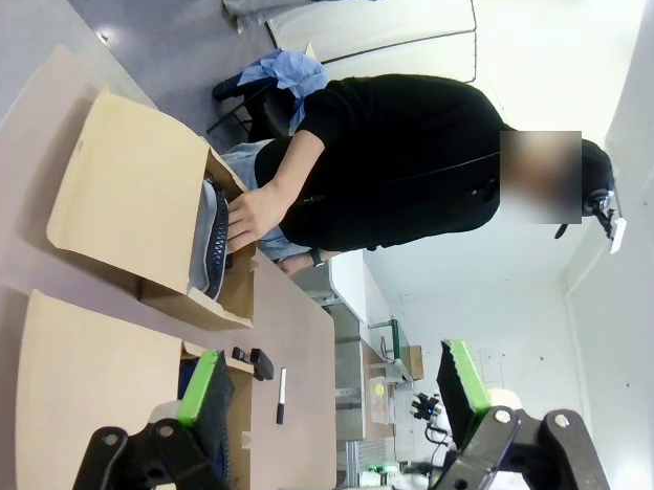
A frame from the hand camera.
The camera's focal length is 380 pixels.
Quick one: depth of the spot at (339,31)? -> The spot at (339,31) lies at roughly 2.776 metres from the camera.
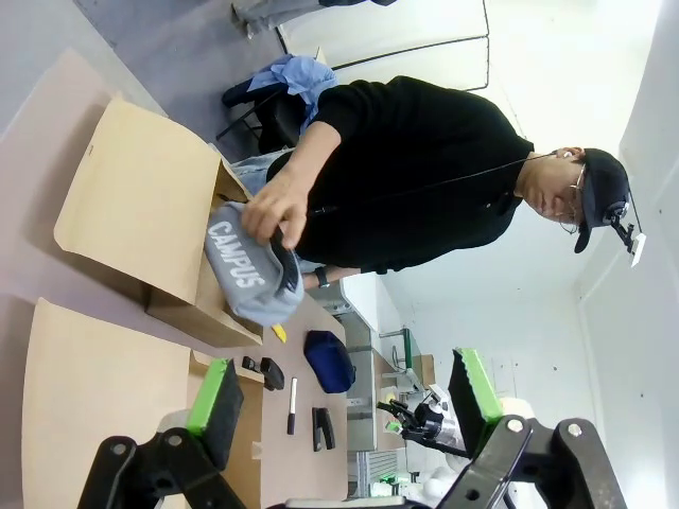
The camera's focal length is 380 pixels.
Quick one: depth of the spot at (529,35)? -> The spot at (529,35) lies at roughly 2.324 metres from the camera.
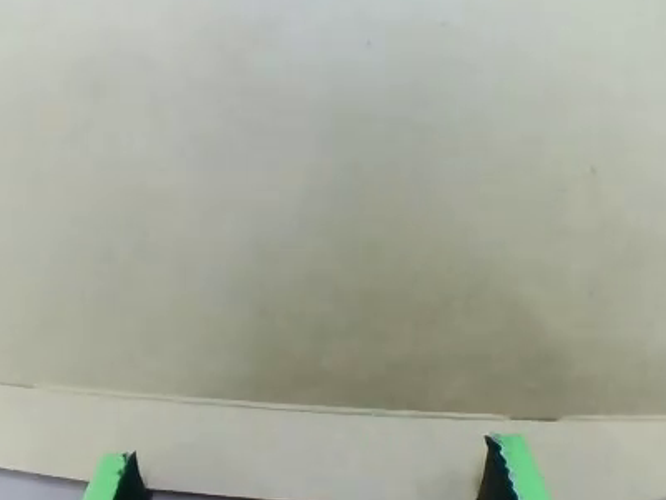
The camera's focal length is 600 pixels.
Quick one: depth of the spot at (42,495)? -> The spot at (42,495) lies at roughly 0.139 metres from the camera.
